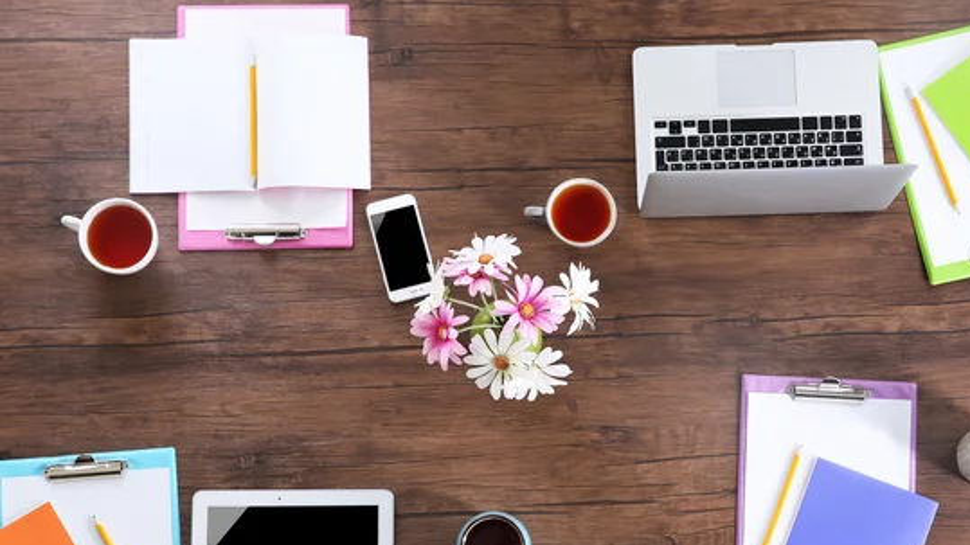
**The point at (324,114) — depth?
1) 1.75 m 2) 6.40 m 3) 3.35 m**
1

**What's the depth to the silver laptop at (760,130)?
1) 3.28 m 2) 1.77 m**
2

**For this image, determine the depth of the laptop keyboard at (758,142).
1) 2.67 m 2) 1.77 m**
2

